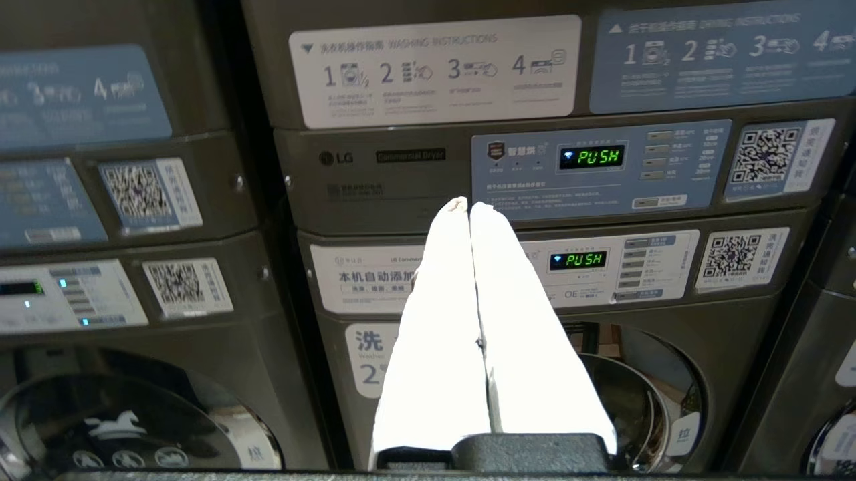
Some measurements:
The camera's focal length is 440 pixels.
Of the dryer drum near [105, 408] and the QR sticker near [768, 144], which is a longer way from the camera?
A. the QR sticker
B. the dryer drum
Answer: B
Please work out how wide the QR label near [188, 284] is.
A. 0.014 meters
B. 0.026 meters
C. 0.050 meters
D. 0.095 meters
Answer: D
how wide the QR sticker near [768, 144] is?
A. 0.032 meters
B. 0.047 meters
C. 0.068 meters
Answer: C
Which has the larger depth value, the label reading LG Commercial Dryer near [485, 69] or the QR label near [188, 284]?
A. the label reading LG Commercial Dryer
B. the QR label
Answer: B
